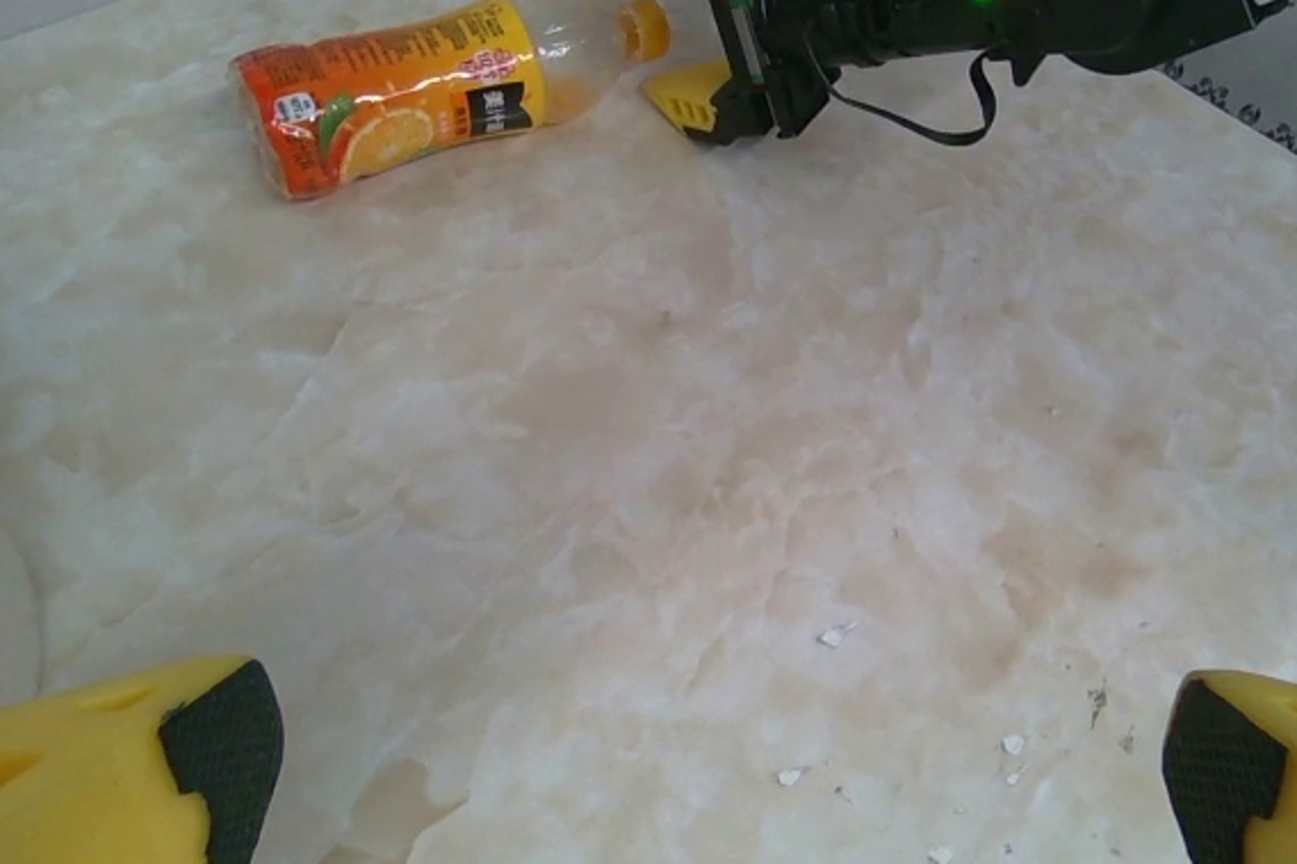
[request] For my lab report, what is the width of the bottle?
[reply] ~5.5 cm
